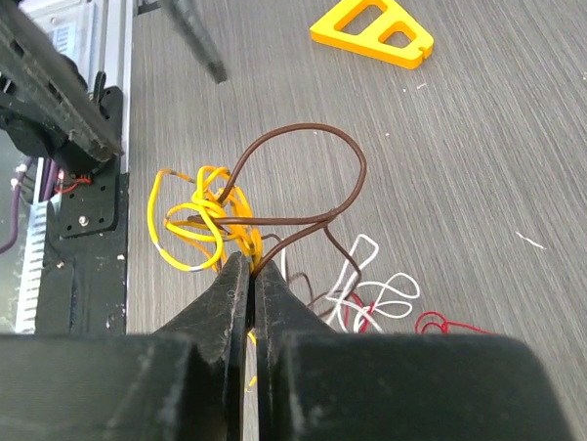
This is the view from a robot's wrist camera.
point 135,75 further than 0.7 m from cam No
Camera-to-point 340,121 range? Around 0.449 m
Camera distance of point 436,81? Around 0.446 m
